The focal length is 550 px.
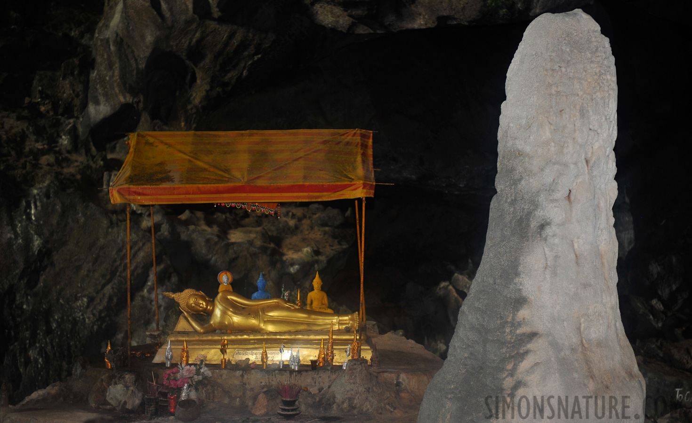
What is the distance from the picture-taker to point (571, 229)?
10.7 feet

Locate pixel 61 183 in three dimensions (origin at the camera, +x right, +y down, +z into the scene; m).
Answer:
(-5.08, -0.50, 9.82)

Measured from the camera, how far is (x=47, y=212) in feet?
31.7

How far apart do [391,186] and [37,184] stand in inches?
265

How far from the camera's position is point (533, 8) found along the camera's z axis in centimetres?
763

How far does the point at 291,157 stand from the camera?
754 centimetres

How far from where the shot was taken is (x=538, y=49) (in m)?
3.40

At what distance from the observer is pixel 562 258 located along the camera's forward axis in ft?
10.6

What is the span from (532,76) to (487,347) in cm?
169

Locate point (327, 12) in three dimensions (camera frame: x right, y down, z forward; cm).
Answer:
(-31, -328, 904)

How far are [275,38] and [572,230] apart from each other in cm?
753

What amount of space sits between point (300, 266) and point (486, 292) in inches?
326

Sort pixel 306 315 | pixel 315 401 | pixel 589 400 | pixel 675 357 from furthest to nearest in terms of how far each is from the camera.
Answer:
pixel 675 357 > pixel 306 315 > pixel 315 401 > pixel 589 400

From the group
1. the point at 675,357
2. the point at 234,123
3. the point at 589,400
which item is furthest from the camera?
the point at 234,123

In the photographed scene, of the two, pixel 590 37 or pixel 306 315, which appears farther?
pixel 306 315

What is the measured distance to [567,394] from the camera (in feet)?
10.1

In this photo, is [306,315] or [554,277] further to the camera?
[306,315]

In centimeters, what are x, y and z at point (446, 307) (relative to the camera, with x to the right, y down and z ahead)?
(222, 213, 1222)

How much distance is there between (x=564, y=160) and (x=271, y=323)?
5.21 metres

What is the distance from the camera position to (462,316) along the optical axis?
3533 mm

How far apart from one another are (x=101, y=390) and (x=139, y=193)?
2.41 metres

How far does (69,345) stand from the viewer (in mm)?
9586
